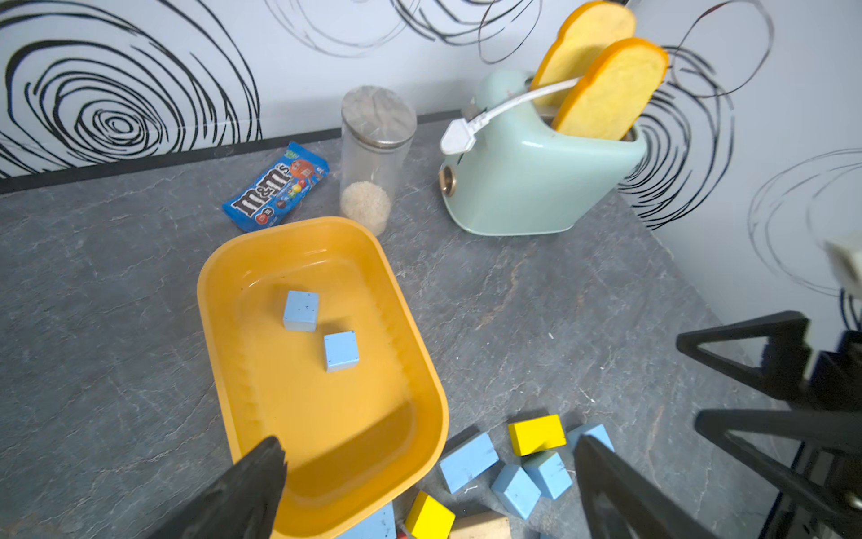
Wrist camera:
Query: Would a person facing the camera see the blue cube at <339, 343> to the left of the light-blue cube at <543, 466>?
Result: no
Query: Would a gripper entering from the right border of the photo reach the blue candy packet at <276, 192> sooner than one entering from the left border?
Result: no
Query: If the photo were rotated 90 degrees clockwise, which would be further right: the blue cube at <339, 343> or the blue block at <471, 457>?
Result: the blue cube
Query: If I'm looking into the lens and want the light-blue cube at <543, 466> moved next to the blue cube at <339, 343>, do I move it to my left or right?
Result: right
Query: Sliding a ruler held flat across the picture from its bottom edge upward, which of the blue cube at <339, 343> or the blue candy packet at <276, 192> does the ruler reach first?
Result: the blue cube
